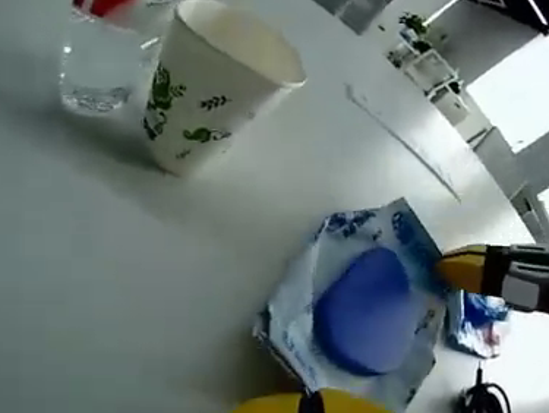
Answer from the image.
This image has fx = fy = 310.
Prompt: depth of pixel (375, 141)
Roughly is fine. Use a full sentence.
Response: The camera sees pixel (375, 141) at a depth of 37 cm.

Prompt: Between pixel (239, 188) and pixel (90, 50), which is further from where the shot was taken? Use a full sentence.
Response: Measured from the camera, the farther of pixel (90, 50) and pixel (239, 188) is pixel (239, 188).

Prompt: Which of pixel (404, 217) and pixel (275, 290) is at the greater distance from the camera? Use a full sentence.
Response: Measured from the camera, the farther of pixel (404, 217) and pixel (275, 290) is pixel (404, 217).

